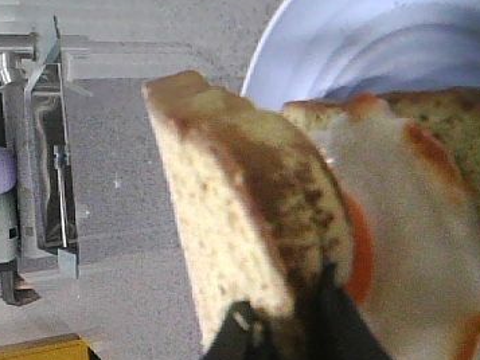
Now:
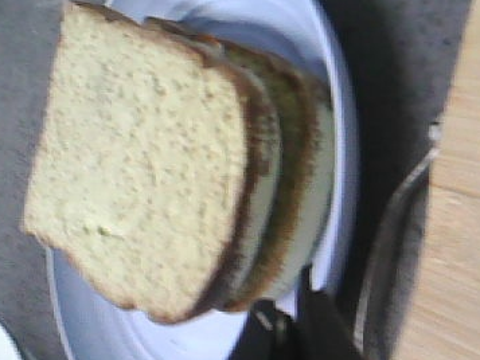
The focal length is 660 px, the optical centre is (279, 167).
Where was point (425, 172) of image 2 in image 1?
out of view
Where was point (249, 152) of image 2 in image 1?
out of view
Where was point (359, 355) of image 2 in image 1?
on the gripper
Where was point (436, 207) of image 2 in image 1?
out of view
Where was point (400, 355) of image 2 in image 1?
out of view
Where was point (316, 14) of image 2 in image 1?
out of view
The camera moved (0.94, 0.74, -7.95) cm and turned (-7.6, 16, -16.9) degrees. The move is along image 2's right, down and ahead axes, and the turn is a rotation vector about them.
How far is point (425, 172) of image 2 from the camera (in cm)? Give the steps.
In image 1: out of view, so can't triangulate
Estimated depth ~ 21.6 cm
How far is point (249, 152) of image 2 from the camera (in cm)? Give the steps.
In image 1: out of view, so can't triangulate
Estimated depth ~ 22.0 cm
